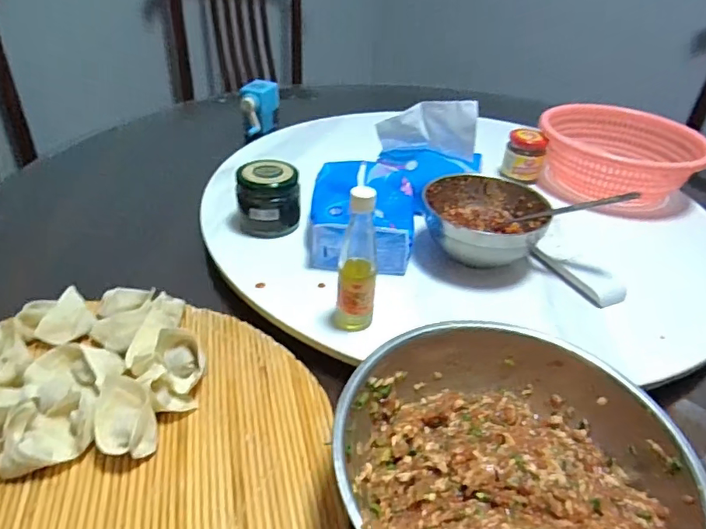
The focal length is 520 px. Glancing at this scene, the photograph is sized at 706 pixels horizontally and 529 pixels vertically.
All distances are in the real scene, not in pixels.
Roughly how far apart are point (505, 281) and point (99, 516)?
43.6cm

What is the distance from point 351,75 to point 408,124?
1311mm

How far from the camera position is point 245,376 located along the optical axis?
443mm

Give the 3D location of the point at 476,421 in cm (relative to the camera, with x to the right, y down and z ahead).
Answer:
(9.5, 12.1, 39.7)

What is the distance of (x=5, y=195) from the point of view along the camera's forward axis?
0.637m

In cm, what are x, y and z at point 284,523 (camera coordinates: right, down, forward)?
(-4.6, 17.2, 34.2)

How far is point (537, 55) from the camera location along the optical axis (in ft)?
5.468

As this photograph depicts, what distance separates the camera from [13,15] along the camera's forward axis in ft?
4.171

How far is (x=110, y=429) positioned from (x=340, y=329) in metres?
0.210

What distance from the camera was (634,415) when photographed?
361 mm

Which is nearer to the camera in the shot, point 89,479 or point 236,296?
point 89,479

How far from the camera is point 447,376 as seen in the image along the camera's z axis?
1.387ft

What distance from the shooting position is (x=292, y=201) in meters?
0.595

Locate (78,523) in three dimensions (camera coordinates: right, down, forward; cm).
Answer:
(-17.8, 16.8, 33.4)

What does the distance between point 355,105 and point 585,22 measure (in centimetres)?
76.4

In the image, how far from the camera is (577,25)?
5.037 ft

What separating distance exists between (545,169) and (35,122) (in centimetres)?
130.3

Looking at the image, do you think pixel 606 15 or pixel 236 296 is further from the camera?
pixel 606 15

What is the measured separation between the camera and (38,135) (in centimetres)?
138.5

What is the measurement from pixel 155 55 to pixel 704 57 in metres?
1.493

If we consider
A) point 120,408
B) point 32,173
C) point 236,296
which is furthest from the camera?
point 32,173

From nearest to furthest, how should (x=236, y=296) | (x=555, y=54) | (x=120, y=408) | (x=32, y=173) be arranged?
(x=120, y=408) → (x=236, y=296) → (x=32, y=173) → (x=555, y=54)
